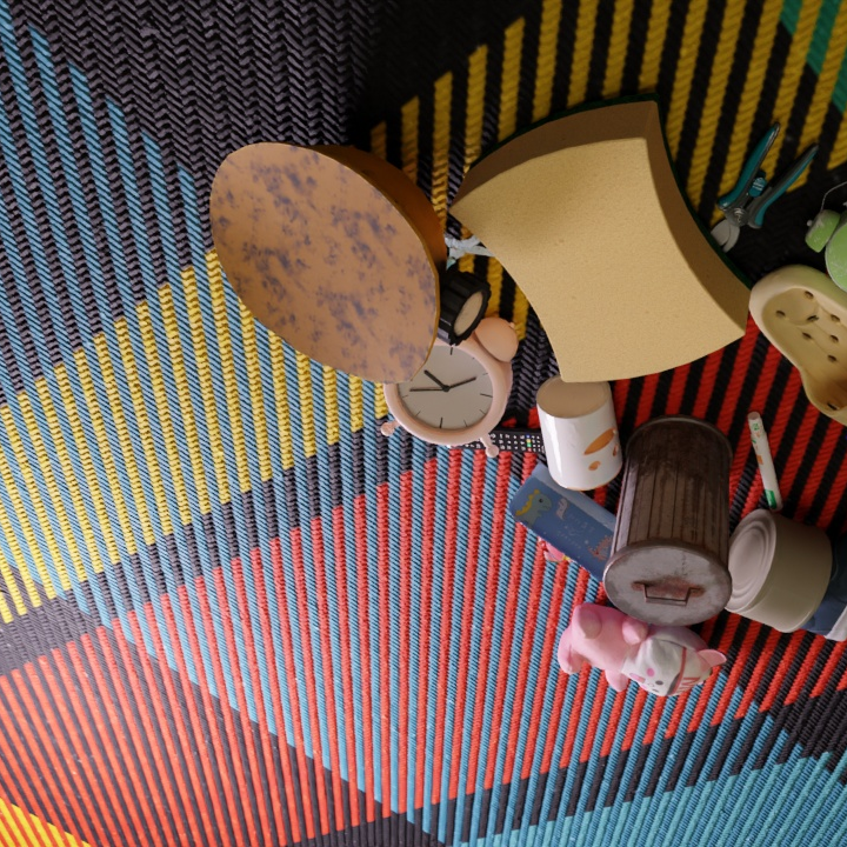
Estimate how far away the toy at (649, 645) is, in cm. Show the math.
Opposite edges: (561, 635), (710, 676)
True size ≈ 20.5 cm
Size in pixels = sqrt((710 - 561)^2 + (676 - 635)^2) = 155 px
Focal length ≈ 1080 px
Depth = focal length * true size / size in pixels = 1080 * 20.5 / 155 = 142.8 cm
